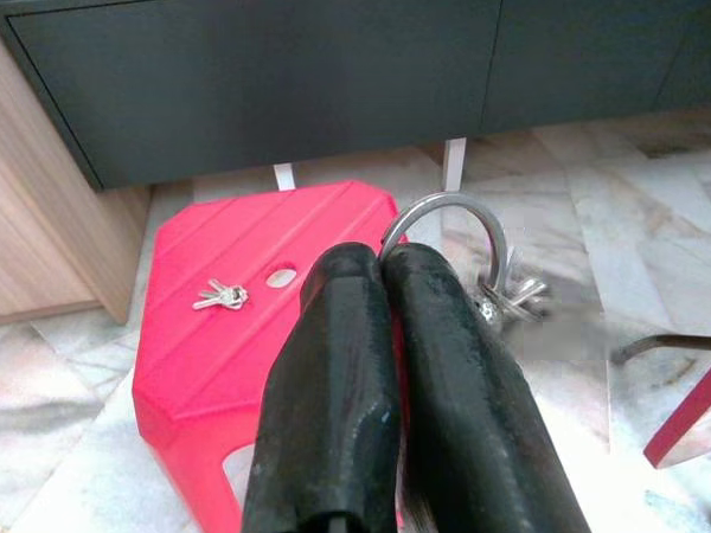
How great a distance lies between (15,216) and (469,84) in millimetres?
800

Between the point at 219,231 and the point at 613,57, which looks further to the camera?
the point at 613,57

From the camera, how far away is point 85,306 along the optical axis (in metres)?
0.922

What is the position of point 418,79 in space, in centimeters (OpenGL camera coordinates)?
(11.4, 34.1, -86.3)

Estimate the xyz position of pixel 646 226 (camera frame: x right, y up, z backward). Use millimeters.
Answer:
(655, 90, -1075)

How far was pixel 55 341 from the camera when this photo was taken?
3.121 ft

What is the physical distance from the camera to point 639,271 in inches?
39.03

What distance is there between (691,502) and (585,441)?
151mm

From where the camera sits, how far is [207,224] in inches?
20.20

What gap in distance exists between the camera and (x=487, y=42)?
0.832 meters

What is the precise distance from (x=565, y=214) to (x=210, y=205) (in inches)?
34.30

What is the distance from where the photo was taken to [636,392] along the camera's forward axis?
82.1 centimetres

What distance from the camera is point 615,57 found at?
89.4 centimetres

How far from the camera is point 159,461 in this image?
1.348 feet

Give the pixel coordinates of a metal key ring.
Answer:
(444, 219)

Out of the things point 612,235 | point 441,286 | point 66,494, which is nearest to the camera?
point 441,286

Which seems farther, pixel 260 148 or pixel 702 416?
pixel 260 148

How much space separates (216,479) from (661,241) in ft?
3.388
